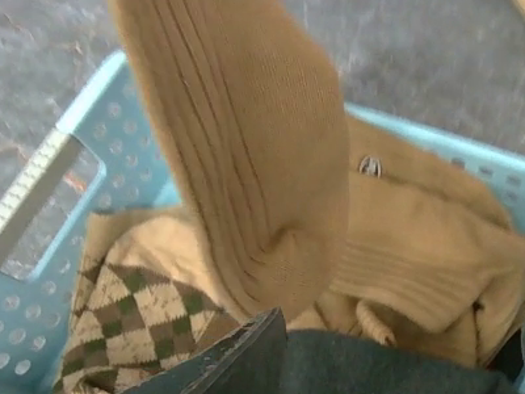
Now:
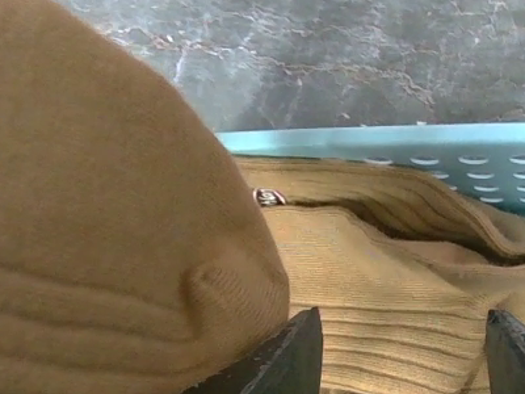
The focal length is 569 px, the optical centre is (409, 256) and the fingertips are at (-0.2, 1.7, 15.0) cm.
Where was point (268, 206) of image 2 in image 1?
[367, 174]
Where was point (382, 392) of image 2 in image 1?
[400, 308]
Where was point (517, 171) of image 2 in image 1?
out of view
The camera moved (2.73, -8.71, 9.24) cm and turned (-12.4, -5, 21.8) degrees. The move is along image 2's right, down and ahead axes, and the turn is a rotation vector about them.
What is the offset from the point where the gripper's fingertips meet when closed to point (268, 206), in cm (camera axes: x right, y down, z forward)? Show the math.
In image 1: (367, 174)
Lens distortion: small
With the camera's turn undone = (367, 174) rotated by (12.4, 5, -21.8) degrees = (362, 59)
Shift in y = 59 - 206 = -147 px
Pixels from centre = 59 - 256 = -197 px
Depth = (focal length × move down - pixels from centre × move ahead) / shift = (569 × (-8.71) - (-197) × 9.24) / (-147) = (-4955.99 - (-1820.28)) / (-147) = -3135.71 / (-147) = 21.3 cm
Right of the camera = (x - centre x) × depth / focal length = (268 - 409) × 21.3 / 569 = -5.3 cm
Down from the camera = (y - centre y) × depth / focal length = (206 - 256) × 21.3 / 569 = -1.9 cm
Offset = (right, down, depth) - fingertips = (-5.3, -1.9, 21.3) - (-0.2, 1.7, 15.0) = (-5.1, -3.6, 6.3) cm
Between the fingers? no
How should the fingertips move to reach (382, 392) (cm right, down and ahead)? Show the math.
In image 1: (400, 308)
Lens distortion: small
With the camera's turn undone = (400, 308) rotated by (12.4, 5, -21.8) degrees = (446, 177)
Shift in y = 177 - 392 = -215 px
Pixels from centre = 177 - 256 = -79 px
Depth = (focal length × move down - pixels from centre × move ahead) / shift = (569 × (-8.71) - (-79) × 9.24) / (-215) = (-4955.99 - (-729.96)) / (-215) = -4226.03 / (-215) = 19.7 cm
Right of the camera = (x - centre x) × depth / focal length = (382 - 409) × 19.7 / 569 = -0.9 cm
Down from the camera = (y - centre y) × depth / focal length = (392 - 256) × 19.7 / 569 = 4.7 cm
Offset = (right, down, depth) - fingertips = (-0.9, 4.7, 19.7) - (-0.2, 1.7, 15.0) = (-0.7, 3.0, 4.7) cm
Between the fingers? no
